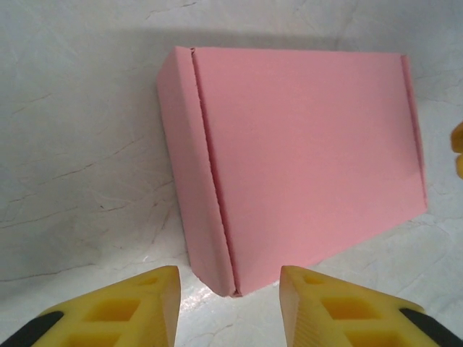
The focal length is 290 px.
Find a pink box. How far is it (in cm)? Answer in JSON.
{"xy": [294, 144], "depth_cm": 12.9}
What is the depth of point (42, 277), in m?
0.119
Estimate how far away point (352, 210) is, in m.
0.144
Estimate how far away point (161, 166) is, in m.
0.145
